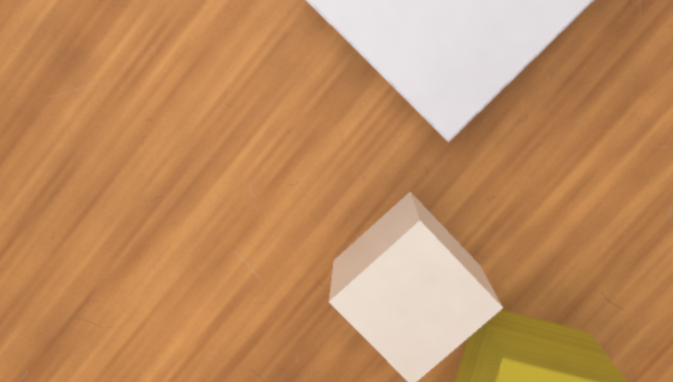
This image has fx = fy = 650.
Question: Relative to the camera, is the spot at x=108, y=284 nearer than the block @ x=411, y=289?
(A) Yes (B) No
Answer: B

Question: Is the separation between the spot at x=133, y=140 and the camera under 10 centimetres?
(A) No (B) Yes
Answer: A

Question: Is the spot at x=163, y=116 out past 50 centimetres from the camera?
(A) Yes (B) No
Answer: B

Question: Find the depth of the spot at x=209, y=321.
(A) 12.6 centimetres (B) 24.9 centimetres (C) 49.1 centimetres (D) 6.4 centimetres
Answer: B

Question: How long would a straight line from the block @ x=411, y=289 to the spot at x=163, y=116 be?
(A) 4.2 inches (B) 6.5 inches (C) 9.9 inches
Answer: A

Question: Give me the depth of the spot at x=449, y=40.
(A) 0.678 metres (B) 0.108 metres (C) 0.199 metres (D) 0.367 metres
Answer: C

